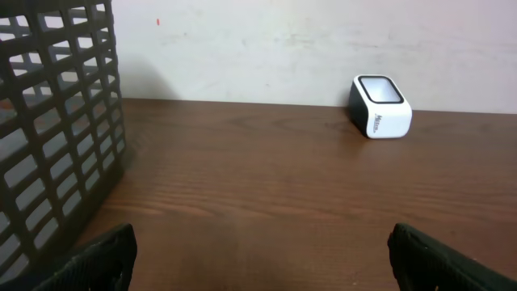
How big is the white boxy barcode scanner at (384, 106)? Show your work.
True size ≈ 11.1 cm
Edge pixels: (349, 106), (409, 106)
Size in the image = 409 - 349 = 60 px
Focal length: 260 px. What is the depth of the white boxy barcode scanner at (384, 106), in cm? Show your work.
Depth = focal length * true size / size in the image = 260 * 11.1 / 60 = 48.1 cm
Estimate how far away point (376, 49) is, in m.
0.54
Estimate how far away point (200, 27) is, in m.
0.52
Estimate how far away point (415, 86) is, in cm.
58.4
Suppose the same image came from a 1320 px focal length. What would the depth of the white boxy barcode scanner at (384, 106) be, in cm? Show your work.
Depth = focal length * true size / size in the image = 1320 * 11.1 / 60 = 244.2 cm
